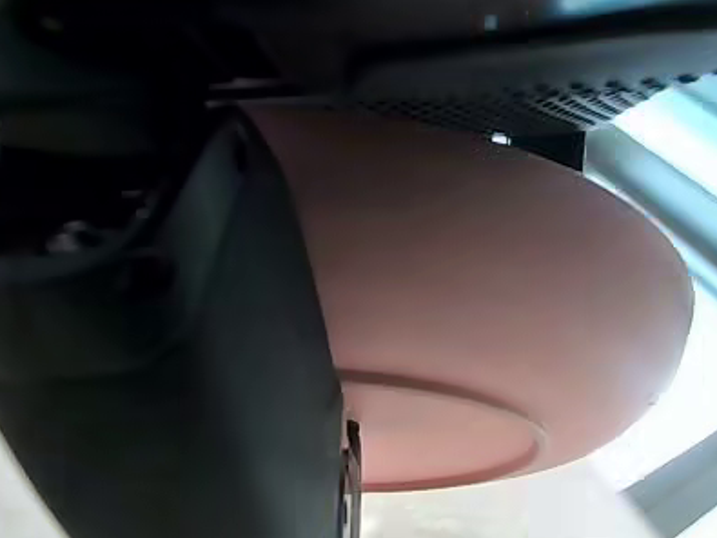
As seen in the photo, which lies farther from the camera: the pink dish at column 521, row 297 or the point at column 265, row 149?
the pink dish at column 521, row 297
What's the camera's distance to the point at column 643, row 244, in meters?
0.095 meters
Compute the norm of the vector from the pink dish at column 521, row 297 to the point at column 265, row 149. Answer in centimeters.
4.8 centimeters
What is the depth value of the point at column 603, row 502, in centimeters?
73.2 centimeters
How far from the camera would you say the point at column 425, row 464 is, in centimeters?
14.3 centimeters
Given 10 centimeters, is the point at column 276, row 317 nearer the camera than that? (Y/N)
Y
